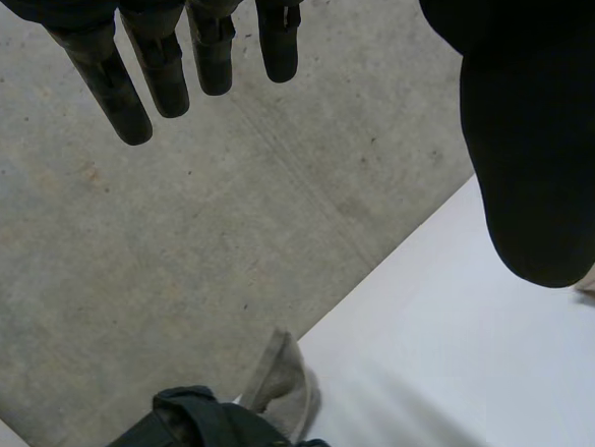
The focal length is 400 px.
Give the depth of the surface at (311, 22) relative to the camera. Use centimeters. -> about 66.3 cm
Check whether the distance from the camera to the surface at (368, 418) exceeds 50 cm. Answer yes or no. -> no
Guess how far the surface at (174, 319) is from the lens. Use centimeters. -> about 61.2 cm
From the camera's point of view, is the surface at (224, 107) or the surface at (527, 411) farther away? -> the surface at (224, 107)
Tell me how far into the scene the surface at (177, 351) sits, measured from the camera. Use centimeters. -> about 61.3 cm
For this image, is the surface at (203, 297) less than 30 cm away from the camera? Answer yes or no. -> no
The surface at (527, 411) is how far from the surface at (368, 418)? Use centimeters. -> about 14.5 cm
